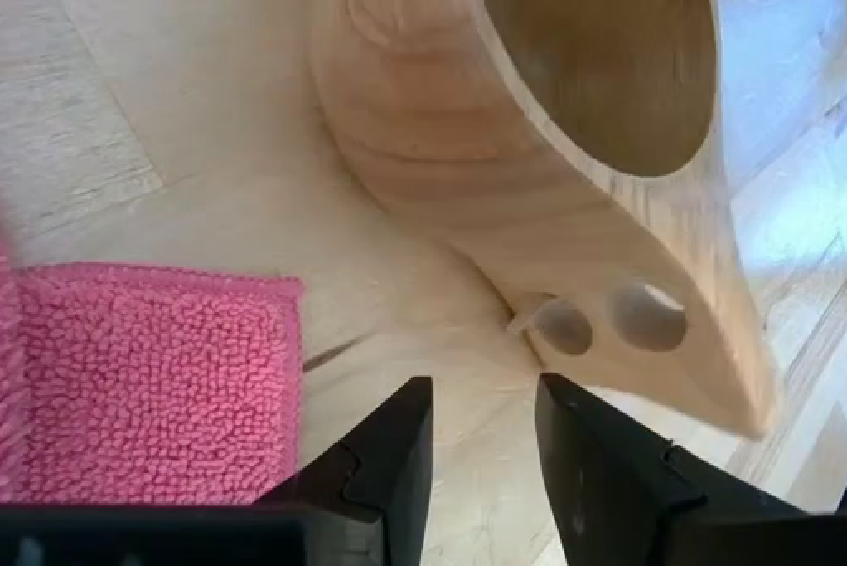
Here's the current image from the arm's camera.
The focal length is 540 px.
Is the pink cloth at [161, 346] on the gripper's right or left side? Left.
